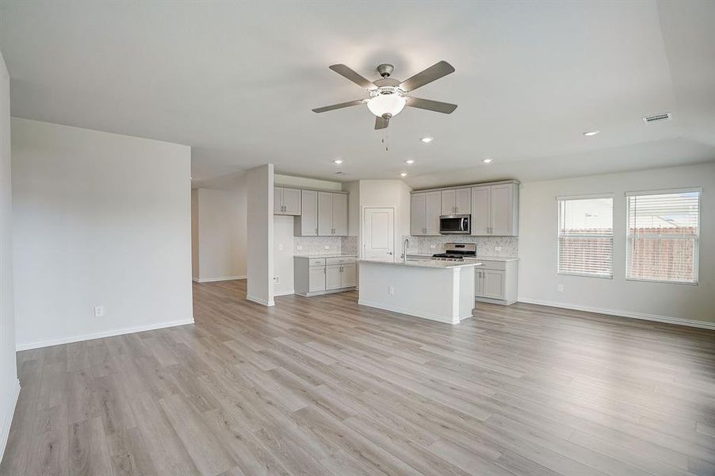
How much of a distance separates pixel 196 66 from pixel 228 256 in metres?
8.03

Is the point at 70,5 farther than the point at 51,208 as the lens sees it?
No

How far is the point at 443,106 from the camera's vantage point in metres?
2.62

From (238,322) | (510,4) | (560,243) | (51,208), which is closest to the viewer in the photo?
(510,4)

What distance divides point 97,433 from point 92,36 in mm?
2683

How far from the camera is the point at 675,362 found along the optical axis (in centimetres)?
361

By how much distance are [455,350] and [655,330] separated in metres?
3.30

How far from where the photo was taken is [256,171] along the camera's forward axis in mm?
6652

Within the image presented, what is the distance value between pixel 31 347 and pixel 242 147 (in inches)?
140

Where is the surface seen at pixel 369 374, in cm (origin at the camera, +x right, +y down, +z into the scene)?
(12, 133, 327)

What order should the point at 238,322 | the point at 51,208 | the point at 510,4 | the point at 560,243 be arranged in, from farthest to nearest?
the point at 560,243 → the point at 238,322 → the point at 51,208 → the point at 510,4

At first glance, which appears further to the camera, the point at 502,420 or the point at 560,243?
the point at 560,243

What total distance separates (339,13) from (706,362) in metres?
4.99

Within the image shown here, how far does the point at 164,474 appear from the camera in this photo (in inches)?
75.8

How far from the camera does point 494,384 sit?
3.07m

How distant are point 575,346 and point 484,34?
12.5 ft

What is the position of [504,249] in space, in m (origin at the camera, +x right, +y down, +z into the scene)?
(3.10, 0.24, 7.06)

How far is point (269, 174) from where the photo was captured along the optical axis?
6.29 meters

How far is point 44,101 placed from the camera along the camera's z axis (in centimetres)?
332

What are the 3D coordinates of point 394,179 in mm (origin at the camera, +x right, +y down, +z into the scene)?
(874, -1381, 7949)

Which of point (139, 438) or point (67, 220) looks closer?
point (139, 438)

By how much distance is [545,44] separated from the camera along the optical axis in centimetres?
224

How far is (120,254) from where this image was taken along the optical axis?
14.7 ft
